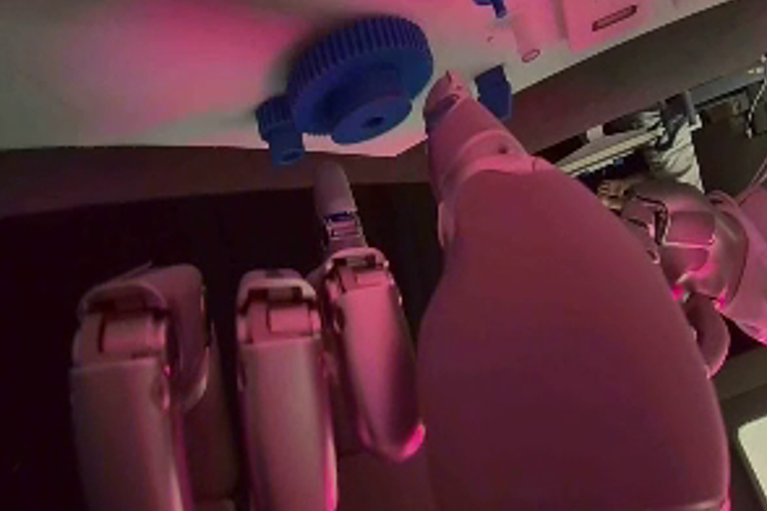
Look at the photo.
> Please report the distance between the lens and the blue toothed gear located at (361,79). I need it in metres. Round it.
0.12 m
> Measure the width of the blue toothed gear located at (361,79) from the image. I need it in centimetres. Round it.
5 cm
